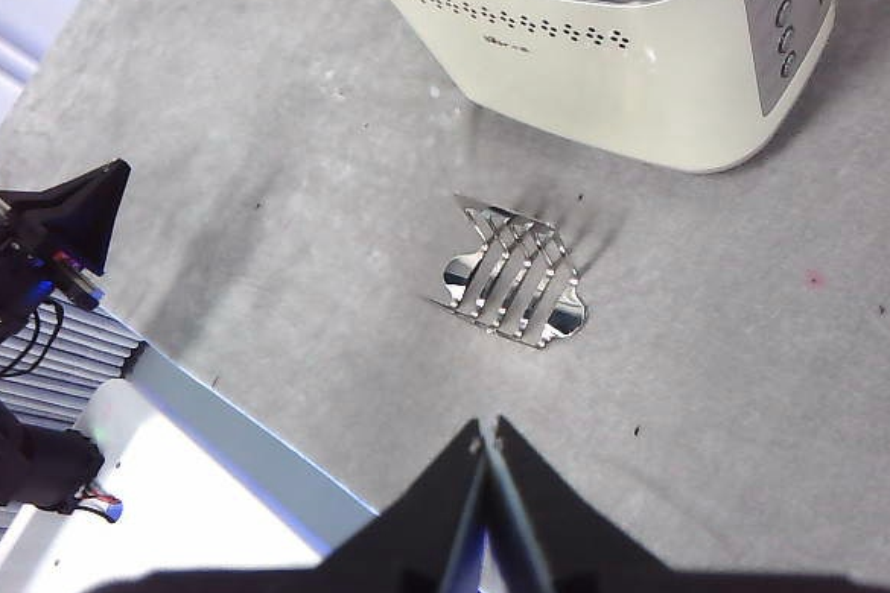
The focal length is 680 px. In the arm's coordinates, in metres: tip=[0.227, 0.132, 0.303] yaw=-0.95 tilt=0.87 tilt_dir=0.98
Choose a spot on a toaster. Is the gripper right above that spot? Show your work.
Toaster: at (629, 47)
Where the gripper would land: (690, 571)
Offset right in the picture ≈ 0.015 m (measured in the arm's xy plane; from this camera angle, the point appears left of the landing spot)
Offset up in the picture ≈ 0.222 m
Picture right, in the arm's axes = (cos(yaw), sin(yaw)) = (cos(-0.95), sin(-0.95)) = (0.582, -0.813)
Picture up, in the arm's axes = (-sin(yaw), cos(yaw)) = (0.813, 0.582)
Move = offset right * picture right + offset up * picture up = 0.015 * (0.582, -0.813) + 0.222 * (0.813, 0.582) = (0.189, 0.117) m
Target = tip + move = (0.227, 0.132) + (0.189, 0.117) = (0.416, 0.249) m
Distance to move = sqrt(0.189^2 + 0.117^2) = 0.222 m
Lined up (within 0.02 m)? 0.222 >= 0.02, so no
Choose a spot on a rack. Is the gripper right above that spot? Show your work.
Rack: at (514, 266)
Where the gripper would land: (690, 571)
Offset right in the picture ≈ -0.095 m
Offset up in the picture ≈ 0.198 m
Picture right, in the arm's axes = (cos(yaw), sin(yaw)) = (cos(-0.95), sin(-0.95)) = (0.582, -0.813)
Picture up, in the arm's axes = (-sin(yaw), cos(yaw)) = (0.813, 0.582)
Move = offset right * picture right + offset up * picture up = -0.095 * (0.582, -0.813) + 0.198 * (0.813, 0.582) = (0.106, 0.192) m
Target = tip + move = (0.227, 0.132) + (0.106, 0.192) = (0.333, 0.324) m
Distance to move = sqrt(0.106^2 + 0.192^2) = 0.219 m
Lined up (within 0.02 m)? 0.219 >= 0.02, so no
